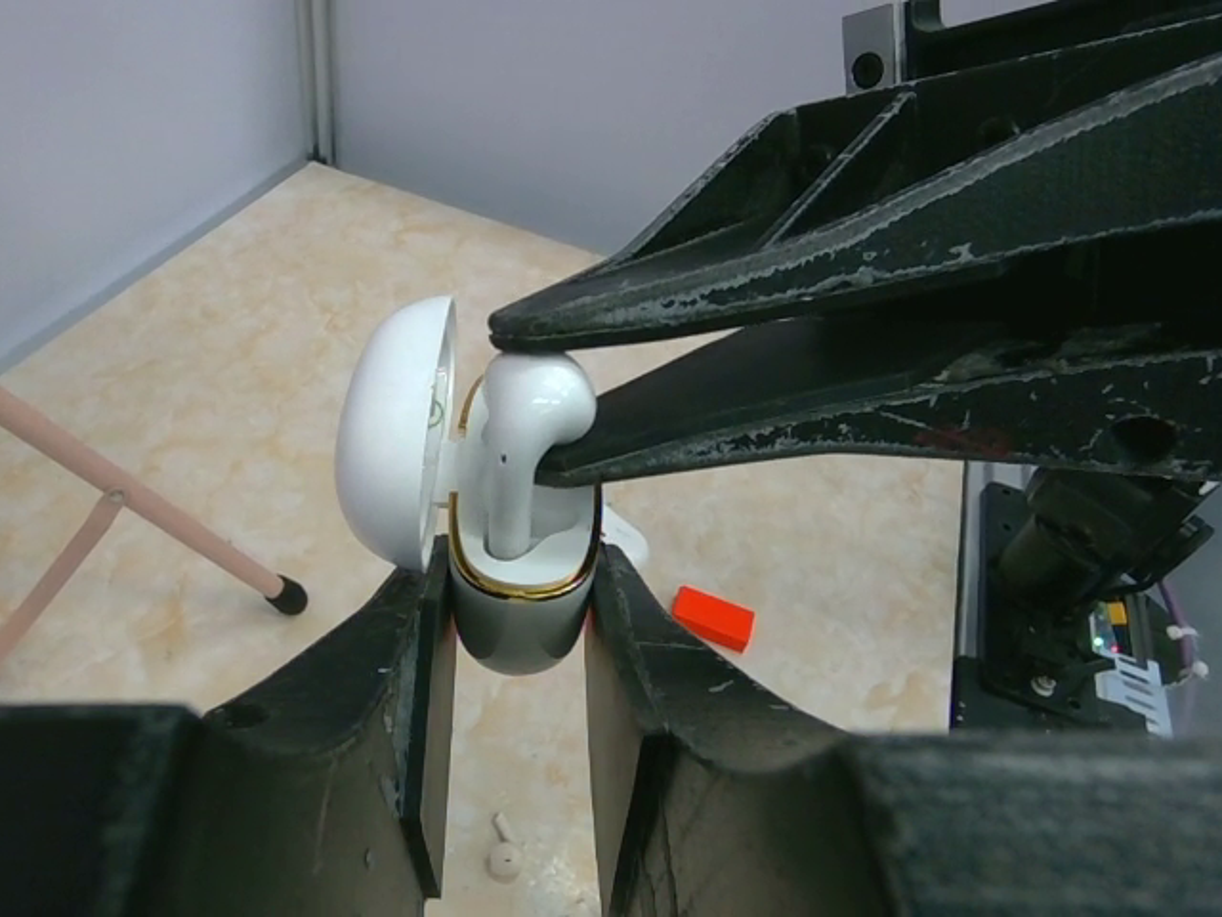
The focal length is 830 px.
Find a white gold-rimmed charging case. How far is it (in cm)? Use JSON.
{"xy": [405, 467], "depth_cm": 11.1}
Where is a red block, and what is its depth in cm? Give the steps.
Location: (720, 619)
Edges: (675, 604), (751, 634)
Apparent size = √((751 − 675)² + (634 − 604)²) = 82 px
Actual size ≈ 5.1 cm
Depth = focal length × actual size / apparent size = 830 × 5.1 / 82 = 51.6 cm
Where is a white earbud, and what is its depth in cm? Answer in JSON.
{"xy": [541, 390], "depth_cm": 10.8}
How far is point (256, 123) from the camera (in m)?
0.849
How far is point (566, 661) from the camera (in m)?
0.505
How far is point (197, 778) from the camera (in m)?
0.040
